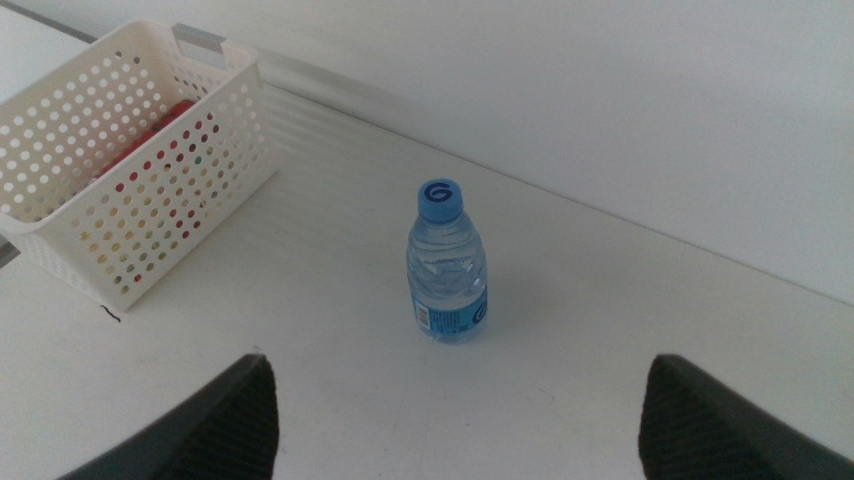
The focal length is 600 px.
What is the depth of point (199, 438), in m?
0.09
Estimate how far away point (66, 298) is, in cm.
58.2
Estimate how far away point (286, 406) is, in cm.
49.3
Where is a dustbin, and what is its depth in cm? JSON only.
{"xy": [134, 160], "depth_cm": 49.2}
